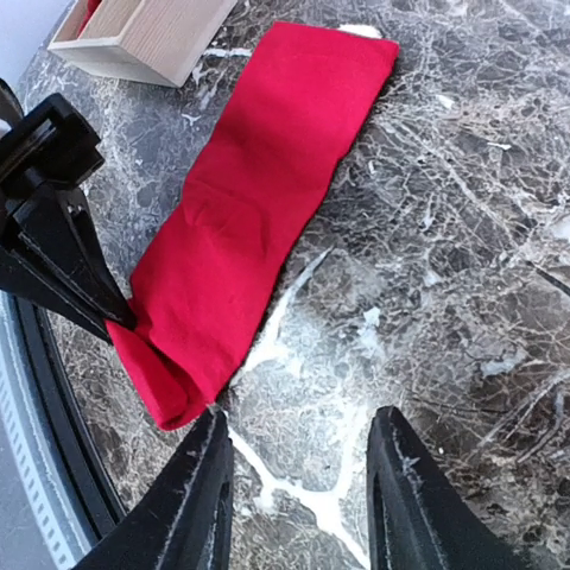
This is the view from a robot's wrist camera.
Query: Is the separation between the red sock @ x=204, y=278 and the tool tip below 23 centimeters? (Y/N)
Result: Y
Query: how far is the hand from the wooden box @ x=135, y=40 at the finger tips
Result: roughly 219 millimeters
